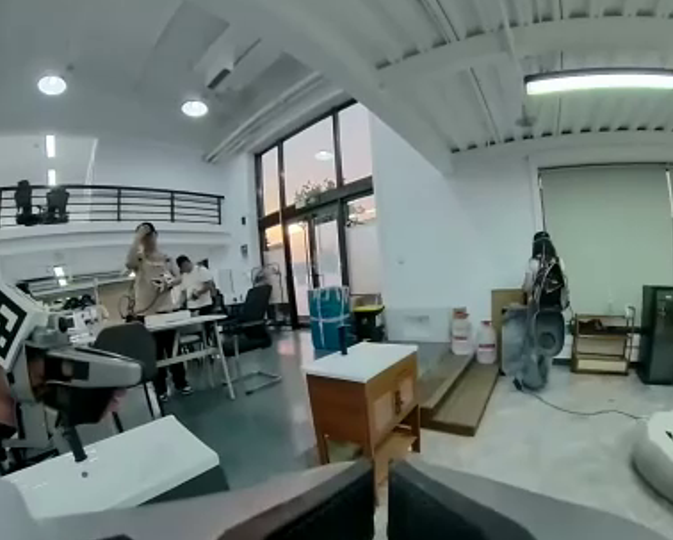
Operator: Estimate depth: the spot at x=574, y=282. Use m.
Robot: 2.58 m
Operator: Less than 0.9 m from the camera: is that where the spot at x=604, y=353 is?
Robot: No
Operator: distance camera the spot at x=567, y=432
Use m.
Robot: 1.27 m
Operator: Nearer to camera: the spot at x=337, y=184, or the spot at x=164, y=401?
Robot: The spot at x=164, y=401
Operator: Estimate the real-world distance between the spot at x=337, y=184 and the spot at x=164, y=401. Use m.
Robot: 4.57 m
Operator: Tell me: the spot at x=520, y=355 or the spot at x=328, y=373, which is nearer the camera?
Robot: The spot at x=328, y=373
